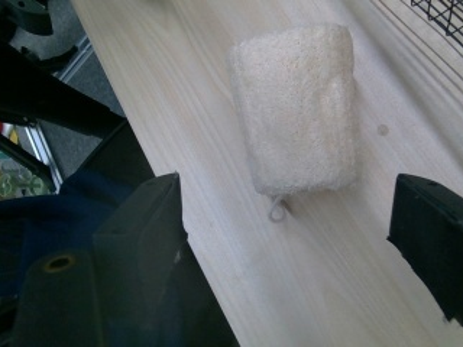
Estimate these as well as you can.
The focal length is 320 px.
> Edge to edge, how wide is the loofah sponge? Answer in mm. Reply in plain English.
Width-wise, the loofah sponge comes in at 51 mm.
